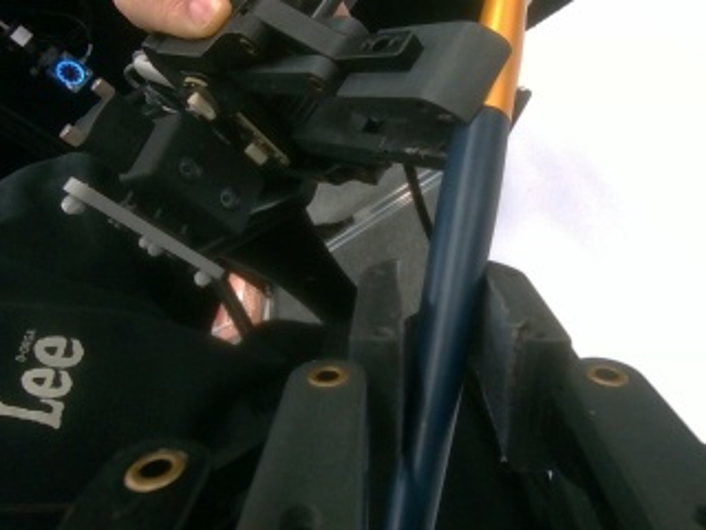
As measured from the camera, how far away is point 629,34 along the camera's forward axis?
369mm

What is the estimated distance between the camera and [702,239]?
26.0 cm

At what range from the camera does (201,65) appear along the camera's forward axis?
16.1 cm

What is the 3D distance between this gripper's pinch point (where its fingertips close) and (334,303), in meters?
0.473

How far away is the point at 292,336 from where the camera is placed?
1.508ft

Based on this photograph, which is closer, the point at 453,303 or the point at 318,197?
the point at 453,303

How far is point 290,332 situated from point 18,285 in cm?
21.3

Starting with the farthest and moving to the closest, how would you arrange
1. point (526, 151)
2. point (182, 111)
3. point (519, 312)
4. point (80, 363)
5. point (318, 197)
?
point (318, 197), point (526, 151), point (80, 363), point (182, 111), point (519, 312)

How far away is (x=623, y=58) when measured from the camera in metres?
0.362

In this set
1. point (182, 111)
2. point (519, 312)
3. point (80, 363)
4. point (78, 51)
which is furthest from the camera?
point (78, 51)

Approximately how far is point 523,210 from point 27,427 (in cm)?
36.6

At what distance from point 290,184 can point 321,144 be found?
24.5 cm

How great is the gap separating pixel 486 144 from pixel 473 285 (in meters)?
0.028

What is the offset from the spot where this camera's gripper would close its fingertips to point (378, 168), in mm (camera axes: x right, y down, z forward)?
(-9, -42, 64)

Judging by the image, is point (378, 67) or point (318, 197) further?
point (318, 197)

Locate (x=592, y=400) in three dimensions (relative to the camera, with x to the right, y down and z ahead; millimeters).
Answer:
(31, 18, 60)

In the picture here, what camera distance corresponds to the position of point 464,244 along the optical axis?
0.090 metres

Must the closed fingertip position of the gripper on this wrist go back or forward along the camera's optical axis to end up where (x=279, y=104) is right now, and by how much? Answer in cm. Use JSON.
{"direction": "forward", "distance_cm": 7.2}

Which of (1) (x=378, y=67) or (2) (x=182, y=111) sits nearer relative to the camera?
(1) (x=378, y=67)

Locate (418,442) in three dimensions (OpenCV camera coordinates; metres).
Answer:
(0.012, 0.033, 0.089)

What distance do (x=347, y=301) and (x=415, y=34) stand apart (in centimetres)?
47.6

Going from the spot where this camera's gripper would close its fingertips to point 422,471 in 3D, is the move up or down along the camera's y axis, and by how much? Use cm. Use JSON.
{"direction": "down", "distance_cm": 3.2}

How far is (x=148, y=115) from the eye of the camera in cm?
19.1

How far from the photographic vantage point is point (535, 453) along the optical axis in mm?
74

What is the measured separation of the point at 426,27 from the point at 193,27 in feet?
0.249

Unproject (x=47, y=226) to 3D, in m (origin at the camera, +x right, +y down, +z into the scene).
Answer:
(-0.236, -0.030, 0.392)

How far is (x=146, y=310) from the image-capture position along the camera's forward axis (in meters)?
0.409
